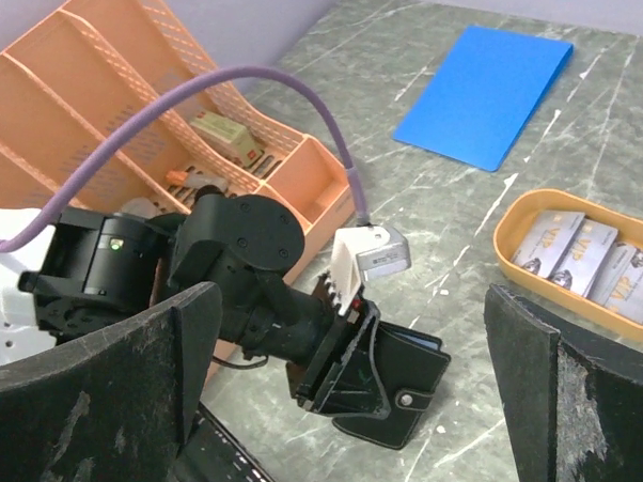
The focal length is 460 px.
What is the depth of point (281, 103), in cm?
77.3
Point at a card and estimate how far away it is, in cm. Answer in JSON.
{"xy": [576, 270], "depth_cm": 45.1}
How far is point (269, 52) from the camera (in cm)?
83.9
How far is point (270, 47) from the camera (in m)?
0.838
